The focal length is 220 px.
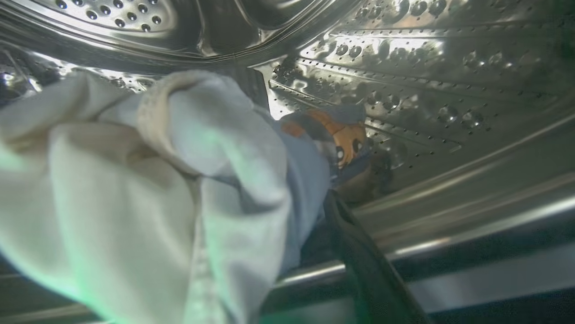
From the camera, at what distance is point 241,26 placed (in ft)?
0.862

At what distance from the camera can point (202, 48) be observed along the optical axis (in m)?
0.273

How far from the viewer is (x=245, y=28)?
266 millimetres

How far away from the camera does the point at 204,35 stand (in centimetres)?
25.9
